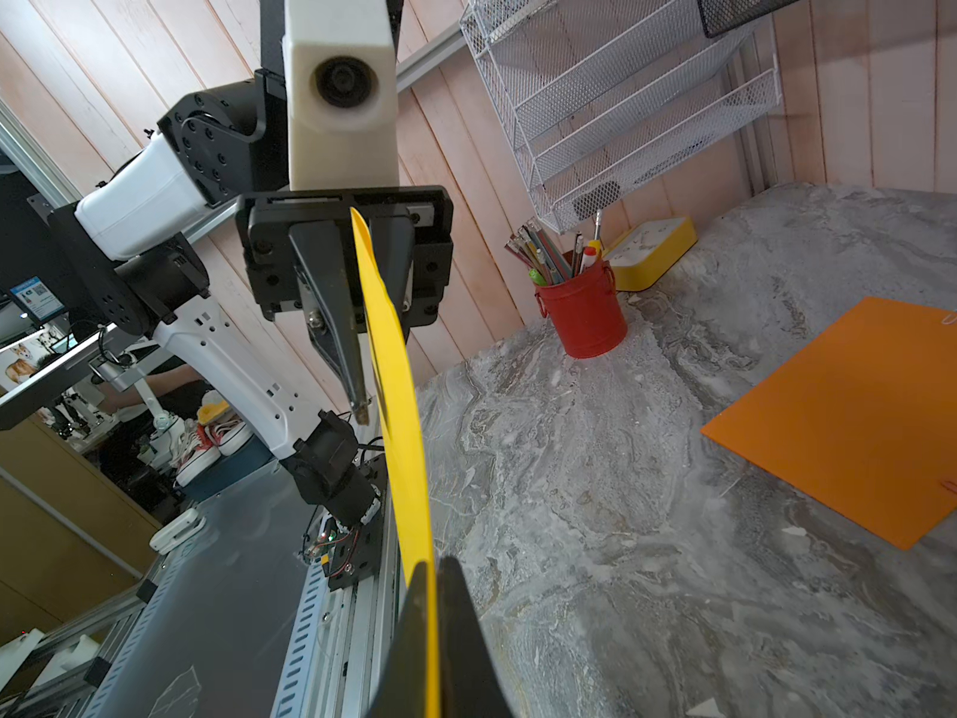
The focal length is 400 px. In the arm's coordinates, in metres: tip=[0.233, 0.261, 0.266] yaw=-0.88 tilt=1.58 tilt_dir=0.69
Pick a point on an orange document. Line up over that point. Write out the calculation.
Orange document: pixel (899, 410)
Where the gripper would land: (442, 582)
Error right in the picture ≈ 0.265 m
Error up in the picture ≈ 0.200 m
Picture right, in the arm's axes = (cos(yaw), sin(yaw)) = (cos(-0.88), sin(-0.88)) = (0.637, -0.771)
Picture up, in the arm's axes = (-sin(yaw), cos(yaw)) = (0.771, 0.637)
Move = error right × picture right + error up × picture up = 0.265 × (0.637, -0.771) + 0.200 × (0.771, 0.637) = (0.323, -0.077) m
Goal = tip + move = (0.233, 0.261) + (0.323, -0.077) = (0.556, 0.184) m
Distance to move = √(0.323² + (-0.077)²) = 0.332 m
Lined up already (within 0.02 m)? 0.332 ≥ 0.02, so no
